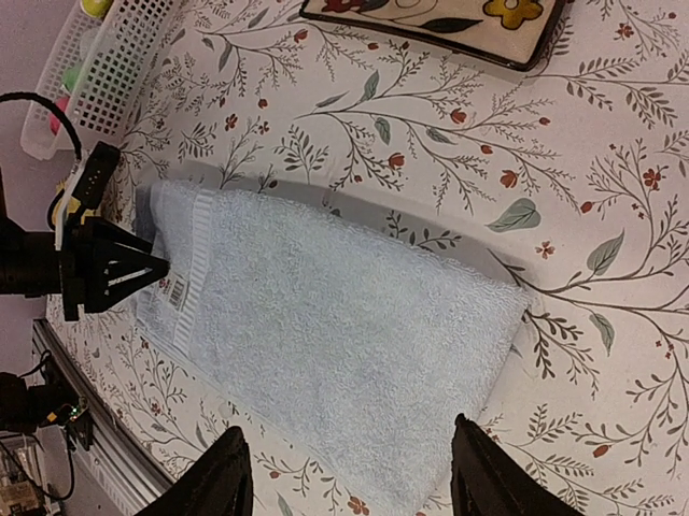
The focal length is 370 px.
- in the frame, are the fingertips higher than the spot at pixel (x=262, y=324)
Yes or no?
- No.
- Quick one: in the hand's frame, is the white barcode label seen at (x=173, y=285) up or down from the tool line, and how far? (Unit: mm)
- Shift 72 millimeters down.
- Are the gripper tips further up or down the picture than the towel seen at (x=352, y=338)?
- In the picture, the gripper tips appear further down.
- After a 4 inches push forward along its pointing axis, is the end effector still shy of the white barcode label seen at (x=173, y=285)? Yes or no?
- Yes
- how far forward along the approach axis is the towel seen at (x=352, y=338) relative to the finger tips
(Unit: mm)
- Roughly 126 millimeters.
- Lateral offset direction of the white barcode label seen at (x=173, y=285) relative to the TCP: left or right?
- Left, as far as I can tell.
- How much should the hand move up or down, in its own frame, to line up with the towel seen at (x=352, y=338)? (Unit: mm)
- It's 60 millimeters down in the gripper's frame.
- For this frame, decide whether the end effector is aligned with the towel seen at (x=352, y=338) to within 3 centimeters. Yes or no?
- No
